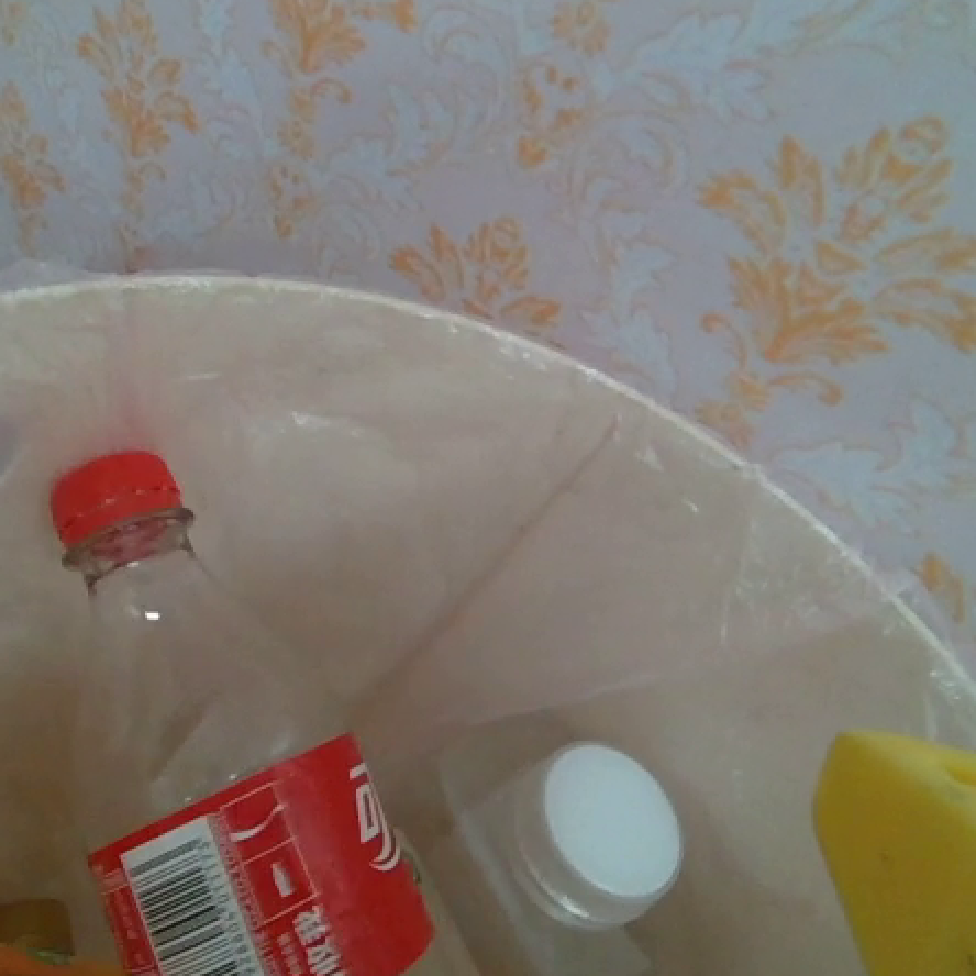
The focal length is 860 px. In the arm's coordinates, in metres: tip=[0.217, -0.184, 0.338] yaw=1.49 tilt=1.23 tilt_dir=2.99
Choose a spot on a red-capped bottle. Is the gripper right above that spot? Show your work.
Red-capped bottle: pixel (251, 851)
Where the gripper would land: (295, 970)
Gap right in the image ≈ -0.011 m
Gap up in the image ≈ 0.018 m
Image right, in the arm's axes = (cos(yaw), sin(yaw)) = (cos(1.49), sin(1.49)) = (0.081, 0.997)
Image up, in the arm's axes = (-sin(yaw), cos(yaw)) = (-0.997, 0.081)
Move = gap right × image right + gap up × image up = -0.011 × (0.081, 0.997) + 0.018 × (-0.997, 0.081) = (-0.019, -0.010) m
Target = tip + move = (0.217, -0.184) + (-0.019, -0.010) = (0.198, -0.194) m
Distance to move = √((-0.019)² + (-0.010)²) = 0.021 m
Lined up (within 0.02 m)? 0.021 ≥ 0.02, so no
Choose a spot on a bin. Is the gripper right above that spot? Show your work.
Bin: pixel (335, 324)
Where the gripper would land: (295, 970)
Gap right in the image ≈ -0.006 m, ignoring height (the point only appears right of the landing spot because of the viewpoint)
Gap up in the image ≈ 0.122 m
Image right, in the arm's axes = (cos(yaw), sin(yaw)) = (cos(1.49), sin(1.49)) = (0.081, 0.997)
Image up, in the arm's axes = (-sin(yaw), cos(yaw)) = (-0.997, 0.081)
Move = gap right × image right + gap up × image up = -0.006 × (0.081, 0.997) + 0.122 × (-0.997, 0.081) = (-0.122, 0.004) m
Target = tip + move = (0.217, -0.184) + (-0.122, 0.004) = (0.095, -0.180) m
Distance to move = √((-0.122)² + 0.004²) = 0.122 m
Lined up (within 0.02 m)? 0.122 ≥ 0.02, so no
